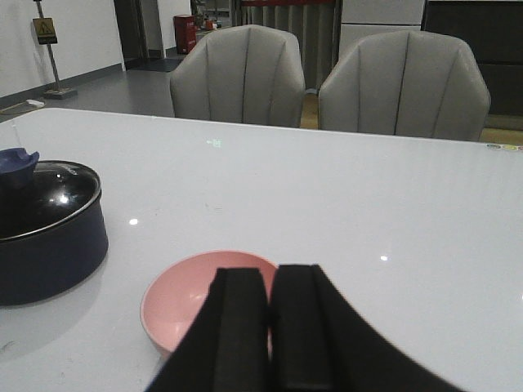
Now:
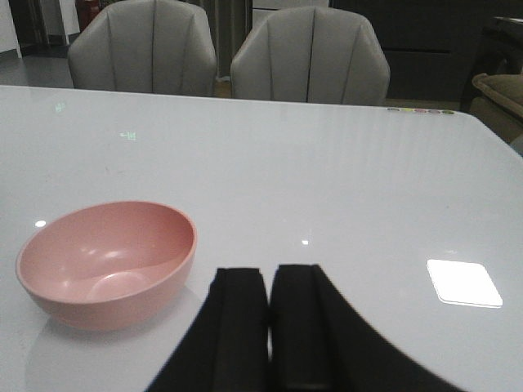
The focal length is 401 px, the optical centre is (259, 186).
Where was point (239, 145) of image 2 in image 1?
[326, 185]
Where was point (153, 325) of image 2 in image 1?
hidden
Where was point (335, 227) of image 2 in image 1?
[425, 287]
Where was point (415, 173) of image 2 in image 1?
[516, 228]
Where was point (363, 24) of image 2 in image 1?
[461, 49]
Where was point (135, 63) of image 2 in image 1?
[228, 88]
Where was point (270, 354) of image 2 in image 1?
on the gripper
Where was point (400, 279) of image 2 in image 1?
[495, 355]
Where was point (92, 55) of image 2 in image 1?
[191, 81]
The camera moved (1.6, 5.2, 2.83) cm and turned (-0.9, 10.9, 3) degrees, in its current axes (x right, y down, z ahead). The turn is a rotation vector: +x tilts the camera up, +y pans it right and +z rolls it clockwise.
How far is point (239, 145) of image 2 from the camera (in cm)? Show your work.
Same point in image 1: (326, 185)
Lens distortion: small
Corrected for the turn = (326, 185) rotated by (0.9, -10.9, -3) degrees = (249, 177)
Disparity in y = 177 - 145 = 32 px
Pixels from centre = 177 - 186 = -9 px
Depth = (focal length * move down - pixels from centre * move ahead) / disparity = (401 * 5.2 - (-9) * 2.83) / 32 = (2085.2 - (-25.47)) / 32 = 2110.67 / 32 = 66.0 cm
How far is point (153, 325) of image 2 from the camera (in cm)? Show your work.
Same point in image 1: hidden, so can't triangulate
Depth: about 32.6 cm
